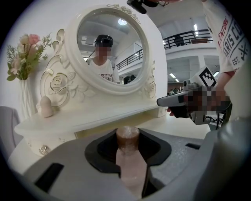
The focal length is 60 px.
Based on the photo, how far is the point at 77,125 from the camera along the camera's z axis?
10.8 cm

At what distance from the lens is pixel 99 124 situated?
133mm

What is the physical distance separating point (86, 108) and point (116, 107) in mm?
122

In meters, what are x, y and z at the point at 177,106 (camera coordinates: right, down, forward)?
(0.138, 0.017, 0.131)

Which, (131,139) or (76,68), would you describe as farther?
(76,68)

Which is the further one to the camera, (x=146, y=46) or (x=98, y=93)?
(x=146, y=46)

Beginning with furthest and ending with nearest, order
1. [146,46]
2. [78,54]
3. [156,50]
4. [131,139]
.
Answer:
[156,50] → [146,46] → [78,54] → [131,139]

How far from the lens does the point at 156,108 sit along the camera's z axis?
335 millimetres

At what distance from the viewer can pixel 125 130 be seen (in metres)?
0.082

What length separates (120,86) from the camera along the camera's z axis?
0.269m

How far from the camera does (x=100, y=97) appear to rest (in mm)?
234

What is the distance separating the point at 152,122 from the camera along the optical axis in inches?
11.34

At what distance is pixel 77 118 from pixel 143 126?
257mm

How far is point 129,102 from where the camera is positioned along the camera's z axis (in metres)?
0.325

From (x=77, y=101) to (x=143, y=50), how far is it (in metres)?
0.563

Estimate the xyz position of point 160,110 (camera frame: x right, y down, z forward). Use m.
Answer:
(0.206, 0.066, 0.329)

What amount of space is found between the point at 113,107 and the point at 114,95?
54 millimetres
